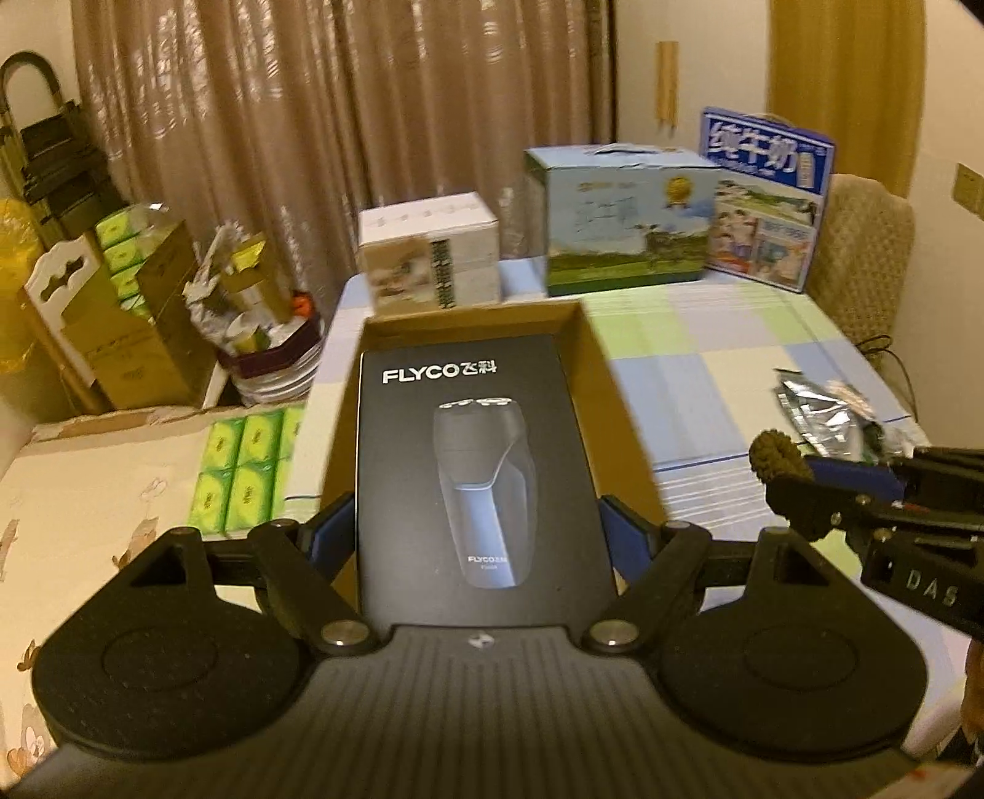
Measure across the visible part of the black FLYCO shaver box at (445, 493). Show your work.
Real size ~ 7.3 cm
Endpoints: (356, 499), (592, 484)
Size in the image = sqrt((592 - 356)**2 + (499 - 484)**2) = 236 px
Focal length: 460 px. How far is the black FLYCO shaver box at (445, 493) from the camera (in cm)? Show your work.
Distance = focal length * real size / size in the image = 460 * 7.3 / 236 = 14.2 cm
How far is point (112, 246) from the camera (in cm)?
94.4
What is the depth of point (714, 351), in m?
0.550
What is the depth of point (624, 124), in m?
1.233
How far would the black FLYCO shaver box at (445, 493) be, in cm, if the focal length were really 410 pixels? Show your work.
Distance = focal length * real size / size in the image = 410 * 7.3 / 236 = 12.7 cm
